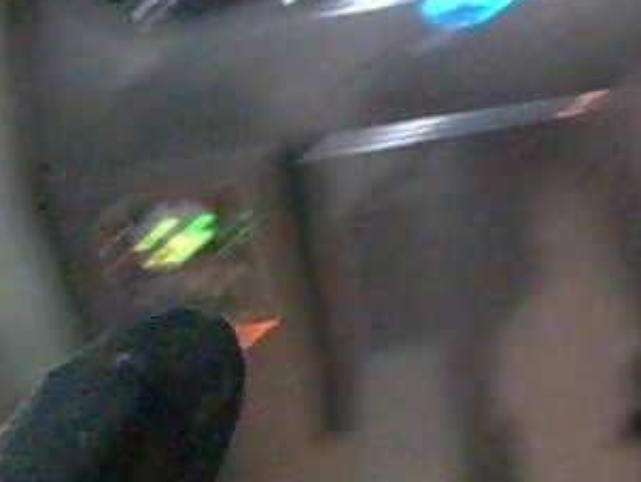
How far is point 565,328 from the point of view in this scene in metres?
0.311

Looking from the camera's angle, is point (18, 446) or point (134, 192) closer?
point (18, 446)

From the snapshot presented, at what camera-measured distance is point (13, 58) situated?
30.7 centimetres

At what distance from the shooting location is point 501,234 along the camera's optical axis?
0.298 m

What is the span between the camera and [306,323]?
31.9 centimetres

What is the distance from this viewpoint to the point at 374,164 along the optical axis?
0.293 m

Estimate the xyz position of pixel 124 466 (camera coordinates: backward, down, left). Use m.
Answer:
(-0.072, 0.018, 0.016)

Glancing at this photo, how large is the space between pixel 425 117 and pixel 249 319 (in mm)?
99

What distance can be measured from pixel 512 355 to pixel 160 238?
13.5 cm

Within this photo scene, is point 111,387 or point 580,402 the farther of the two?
point 580,402

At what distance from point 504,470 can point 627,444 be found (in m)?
0.051

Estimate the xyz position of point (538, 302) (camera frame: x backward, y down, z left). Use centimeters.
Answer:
(-30.7, 2.3, -7.9)

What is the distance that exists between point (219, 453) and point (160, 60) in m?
0.216

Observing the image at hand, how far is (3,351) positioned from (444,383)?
158 millimetres

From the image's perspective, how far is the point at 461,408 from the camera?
328 millimetres

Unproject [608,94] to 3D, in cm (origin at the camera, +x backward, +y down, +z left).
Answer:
(-27.7, -4.9, -9.5)

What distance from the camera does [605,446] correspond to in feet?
1.087

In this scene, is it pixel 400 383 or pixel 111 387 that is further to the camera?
pixel 400 383

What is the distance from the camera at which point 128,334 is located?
87 millimetres

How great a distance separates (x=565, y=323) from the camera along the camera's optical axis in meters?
0.310

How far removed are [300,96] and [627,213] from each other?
4.71 inches
